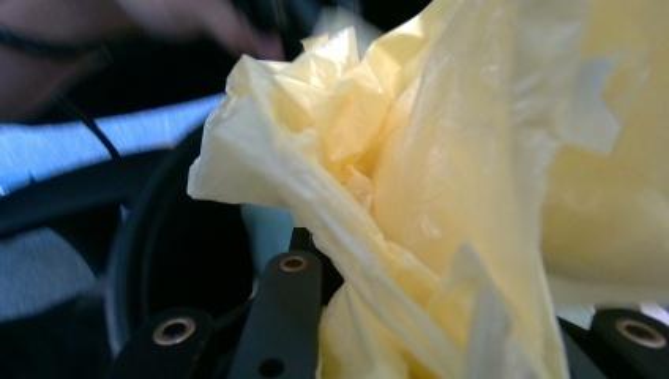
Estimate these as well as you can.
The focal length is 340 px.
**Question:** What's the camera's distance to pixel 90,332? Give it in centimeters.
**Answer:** 41.4 centimeters

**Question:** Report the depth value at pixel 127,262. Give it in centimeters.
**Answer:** 16.7 centimeters

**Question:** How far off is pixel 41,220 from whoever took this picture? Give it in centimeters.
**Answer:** 46.0 centimeters

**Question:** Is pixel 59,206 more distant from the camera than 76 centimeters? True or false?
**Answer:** false

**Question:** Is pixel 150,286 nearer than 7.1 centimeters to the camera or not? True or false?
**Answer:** false

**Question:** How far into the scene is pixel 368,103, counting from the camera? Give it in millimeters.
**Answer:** 130 millimeters

